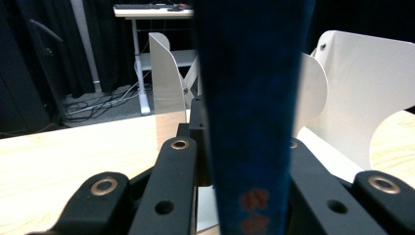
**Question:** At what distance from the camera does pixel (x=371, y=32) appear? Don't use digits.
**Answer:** One hundred eight centimetres

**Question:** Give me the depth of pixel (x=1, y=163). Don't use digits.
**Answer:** Thirty centimetres

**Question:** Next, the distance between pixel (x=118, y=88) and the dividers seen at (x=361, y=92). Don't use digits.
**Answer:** One hundred ninety-seven centimetres

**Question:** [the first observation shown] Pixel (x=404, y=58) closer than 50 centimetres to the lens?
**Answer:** Yes

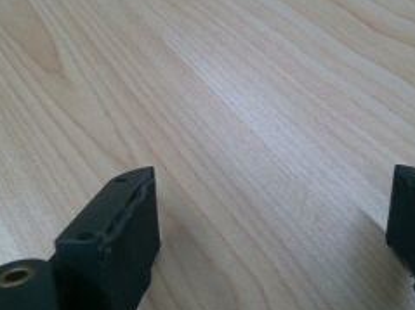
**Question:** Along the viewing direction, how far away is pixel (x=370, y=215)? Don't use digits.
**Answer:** Eleven centimetres

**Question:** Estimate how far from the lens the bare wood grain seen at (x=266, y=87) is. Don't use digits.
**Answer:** Thirteen centimetres

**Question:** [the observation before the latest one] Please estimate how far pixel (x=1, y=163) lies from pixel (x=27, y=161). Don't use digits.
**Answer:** Three centimetres

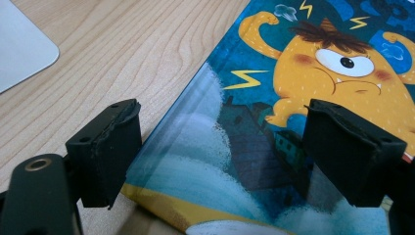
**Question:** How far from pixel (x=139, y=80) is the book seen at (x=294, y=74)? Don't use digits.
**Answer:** Nine centimetres

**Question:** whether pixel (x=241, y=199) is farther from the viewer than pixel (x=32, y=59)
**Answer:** No

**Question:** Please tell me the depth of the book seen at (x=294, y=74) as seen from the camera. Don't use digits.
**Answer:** Twelve centimetres

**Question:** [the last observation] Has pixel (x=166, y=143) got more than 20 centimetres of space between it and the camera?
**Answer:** No

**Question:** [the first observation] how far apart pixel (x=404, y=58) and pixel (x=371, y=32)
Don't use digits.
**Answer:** One hundred eleven centimetres

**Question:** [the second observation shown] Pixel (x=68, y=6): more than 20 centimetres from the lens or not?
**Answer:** No

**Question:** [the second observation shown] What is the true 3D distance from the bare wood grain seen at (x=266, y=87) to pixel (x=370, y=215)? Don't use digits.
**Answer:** Six centimetres

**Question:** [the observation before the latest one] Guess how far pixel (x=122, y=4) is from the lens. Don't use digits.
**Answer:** Sixteen centimetres

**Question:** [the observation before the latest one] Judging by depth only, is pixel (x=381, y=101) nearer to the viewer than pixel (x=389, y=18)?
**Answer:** Yes

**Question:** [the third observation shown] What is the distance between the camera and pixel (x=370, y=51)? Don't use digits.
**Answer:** Fourteen centimetres

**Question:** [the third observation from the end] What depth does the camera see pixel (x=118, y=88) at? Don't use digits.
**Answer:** One hundred ninety-five centimetres

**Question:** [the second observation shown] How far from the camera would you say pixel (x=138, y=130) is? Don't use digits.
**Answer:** Thirteen centimetres

